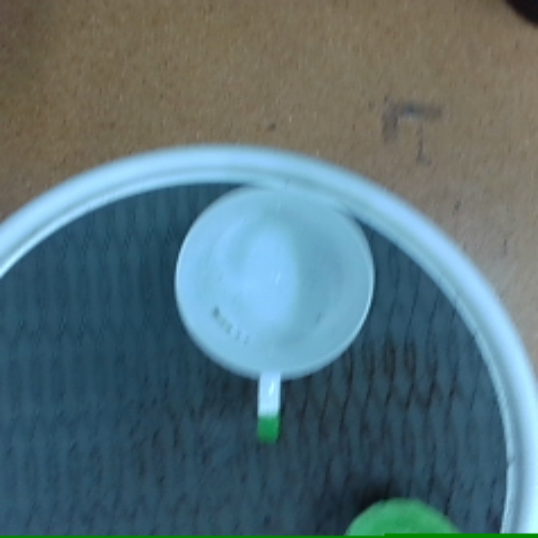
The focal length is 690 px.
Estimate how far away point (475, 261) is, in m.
0.509
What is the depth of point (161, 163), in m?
0.327
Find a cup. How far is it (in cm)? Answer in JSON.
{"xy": [274, 279], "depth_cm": 32.1}
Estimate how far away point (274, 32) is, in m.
0.523
